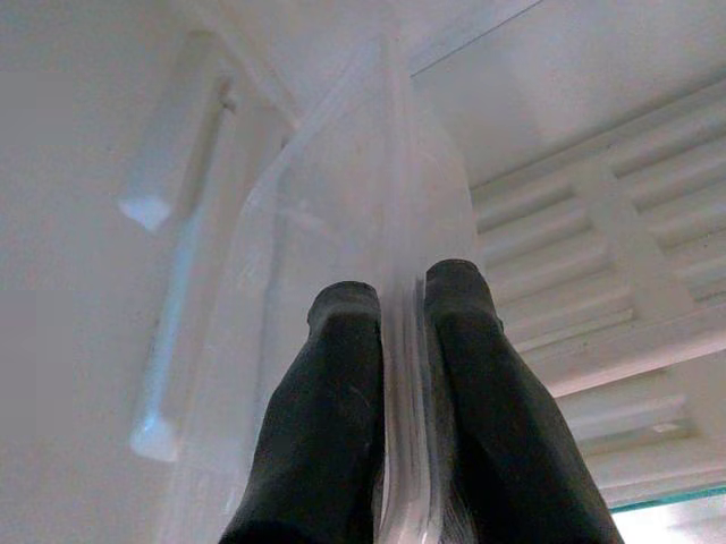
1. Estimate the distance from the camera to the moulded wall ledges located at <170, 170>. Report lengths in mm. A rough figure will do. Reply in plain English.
Roughly 193 millimeters from the viewpoint.
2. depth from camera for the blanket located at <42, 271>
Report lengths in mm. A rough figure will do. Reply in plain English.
I can't find the blanket in this picture.
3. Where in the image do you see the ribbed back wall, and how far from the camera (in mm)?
<611, 226>, 308 millimeters
